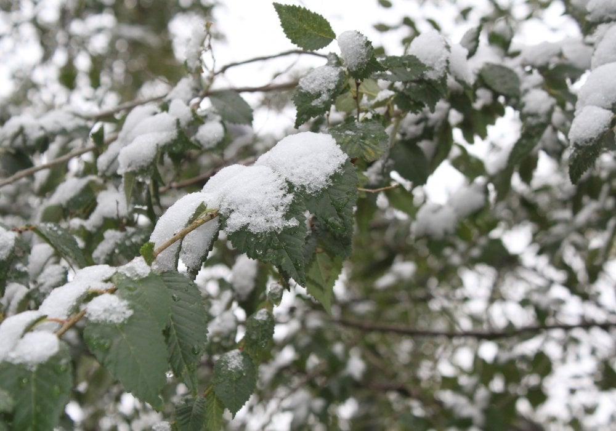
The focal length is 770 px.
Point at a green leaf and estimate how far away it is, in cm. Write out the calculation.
Pixel: (185, 327)
Opposite edges: (182, 274), (193, 391)
Size in pixels = sqrt((193 - 182)^2 + (391 - 274)^2) = 118 px
Physical size ≈ 6.7 cm
Distance from the camera = focal length * physical size / size in pixels = 770 * 6.7 / 118 = 43.7 cm
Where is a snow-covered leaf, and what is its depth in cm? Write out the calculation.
Pixel: (234, 379)
Opposite edges: (233, 415), (236, 349)
Size in pixels = sqrt((236 - 233)^2 + (415 - 349)^2) = 66 px
Physical size ≈ 4.4 cm
Distance from the camera = focal length * physical size / size in pixels = 770 * 4.4 / 66 = 51.3 cm
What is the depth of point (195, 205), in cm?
44.5
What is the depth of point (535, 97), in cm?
66.6
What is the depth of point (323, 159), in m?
0.467
